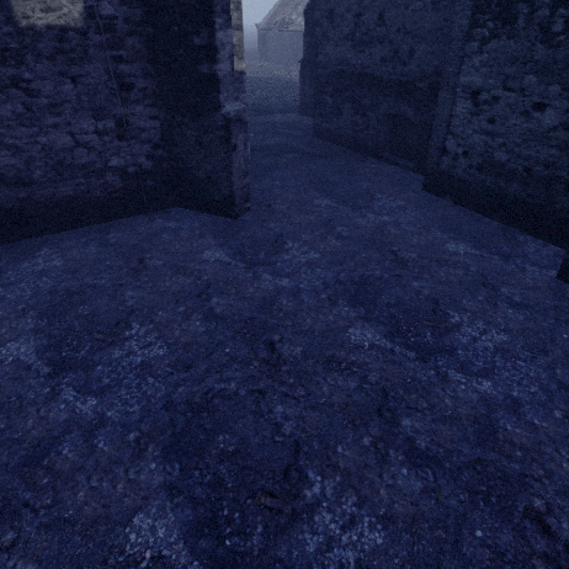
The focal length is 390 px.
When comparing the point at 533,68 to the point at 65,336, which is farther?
the point at 533,68

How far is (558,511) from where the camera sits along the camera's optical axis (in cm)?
366

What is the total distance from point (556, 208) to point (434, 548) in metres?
6.64

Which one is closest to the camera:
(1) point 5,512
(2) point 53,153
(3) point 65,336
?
(1) point 5,512

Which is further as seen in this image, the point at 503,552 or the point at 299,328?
the point at 299,328

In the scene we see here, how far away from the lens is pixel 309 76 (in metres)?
16.4

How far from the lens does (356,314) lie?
5956mm

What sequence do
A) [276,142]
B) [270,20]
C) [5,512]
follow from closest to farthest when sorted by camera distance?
[5,512]
[276,142]
[270,20]

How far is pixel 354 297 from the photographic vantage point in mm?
6303

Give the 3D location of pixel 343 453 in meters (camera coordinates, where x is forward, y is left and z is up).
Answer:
(4.15, -0.60, -1.72)

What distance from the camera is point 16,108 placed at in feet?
22.5

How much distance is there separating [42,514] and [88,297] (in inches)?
133

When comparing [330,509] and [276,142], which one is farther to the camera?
[276,142]

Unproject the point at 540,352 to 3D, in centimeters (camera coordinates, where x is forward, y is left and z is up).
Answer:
(526, -342, -89)

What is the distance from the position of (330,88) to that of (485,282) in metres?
9.23

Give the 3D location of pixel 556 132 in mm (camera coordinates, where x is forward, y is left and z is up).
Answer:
(6889, -4943, 2782)

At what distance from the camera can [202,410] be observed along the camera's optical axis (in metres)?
4.61

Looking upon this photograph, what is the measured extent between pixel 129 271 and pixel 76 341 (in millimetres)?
1768

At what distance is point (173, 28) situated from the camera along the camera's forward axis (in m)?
6.90

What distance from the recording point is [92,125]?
755 centimetres

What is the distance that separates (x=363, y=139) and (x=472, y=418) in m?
9.99

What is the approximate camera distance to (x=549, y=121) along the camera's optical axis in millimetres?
6916

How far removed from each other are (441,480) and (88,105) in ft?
26.9
